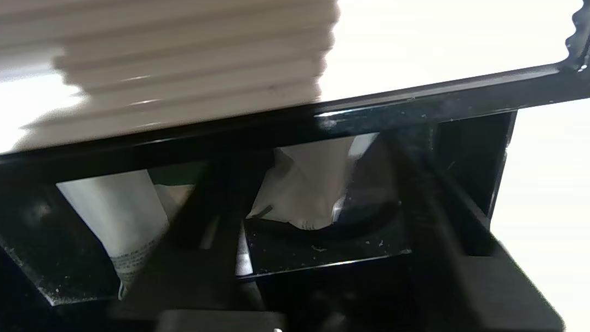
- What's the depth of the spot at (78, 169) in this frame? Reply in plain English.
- Relative to the camera, the spot at (78, 169) sits at a depth of 3.4 inches.
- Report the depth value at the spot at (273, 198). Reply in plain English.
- The distance from the camera to the spot at (273, 198) is 4.4 inches.
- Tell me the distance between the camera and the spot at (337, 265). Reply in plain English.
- The camera is separated from the spot at (337, 265) by 5.1 inches.
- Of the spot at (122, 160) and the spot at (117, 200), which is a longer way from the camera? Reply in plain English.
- Of the spot at (122, 160) and the spot at (117, 200), the camera is farther from the spot at (117, 200).
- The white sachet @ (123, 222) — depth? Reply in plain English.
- Relative to the camera, the white sachet @ (123, 222) sits at a depth of 5.8 inches.
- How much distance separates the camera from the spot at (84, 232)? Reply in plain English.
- The camera sees the spot at (84, 232) at a depth of 6.5 inches.
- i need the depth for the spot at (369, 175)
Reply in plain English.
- In this image, the depth of the spot at (369, 175) is roughly 6.0 inches.
